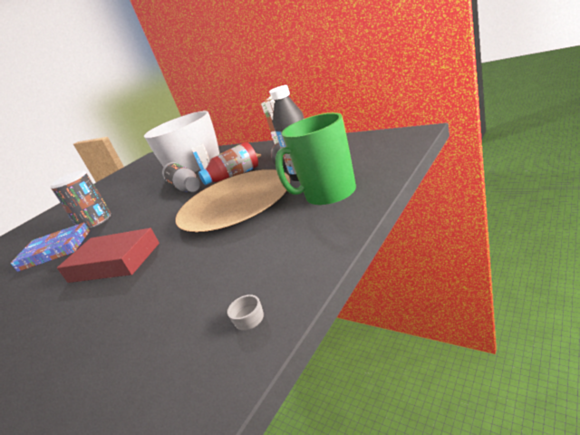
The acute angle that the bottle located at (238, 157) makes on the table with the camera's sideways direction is 32 deg.
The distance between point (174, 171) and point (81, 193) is 18.9 cm.
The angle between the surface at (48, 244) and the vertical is 89 deg.
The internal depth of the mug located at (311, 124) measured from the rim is 10.9 cm.
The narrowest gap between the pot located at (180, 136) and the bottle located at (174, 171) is 1.4 cm.
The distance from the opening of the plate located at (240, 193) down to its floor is 1.4 cm.
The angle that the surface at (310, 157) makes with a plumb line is 2 deg.
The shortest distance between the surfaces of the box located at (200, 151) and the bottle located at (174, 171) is 3.5 cm.
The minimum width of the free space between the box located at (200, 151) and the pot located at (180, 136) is 1.1 cm.
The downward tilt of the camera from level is 27 deg.
